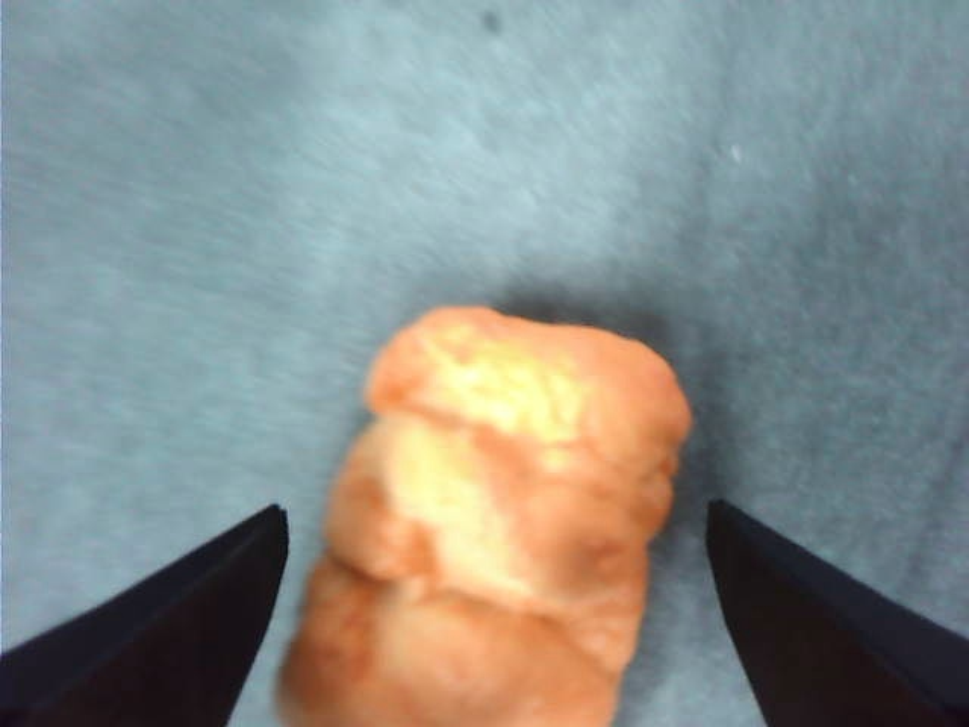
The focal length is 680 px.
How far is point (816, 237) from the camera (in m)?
0.144
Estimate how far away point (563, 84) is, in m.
0.153
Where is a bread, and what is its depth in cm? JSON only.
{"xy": [500, 532], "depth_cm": 9.9}
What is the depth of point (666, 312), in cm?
14.4
